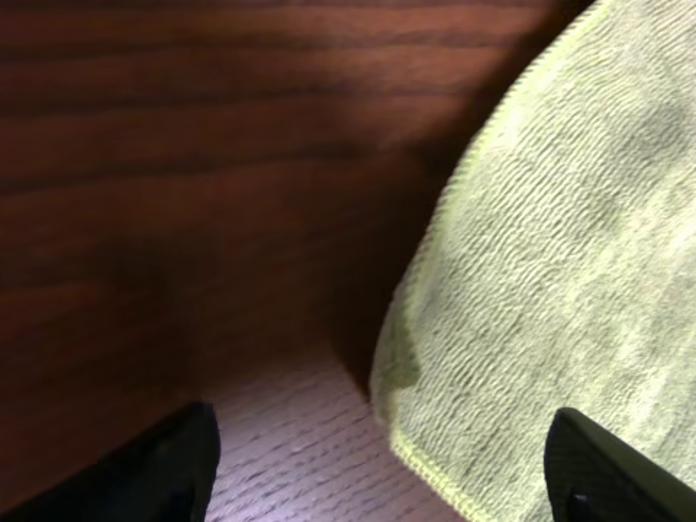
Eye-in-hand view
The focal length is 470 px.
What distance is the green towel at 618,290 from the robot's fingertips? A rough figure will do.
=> 10 centimetres
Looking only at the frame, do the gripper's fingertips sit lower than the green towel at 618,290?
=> yes
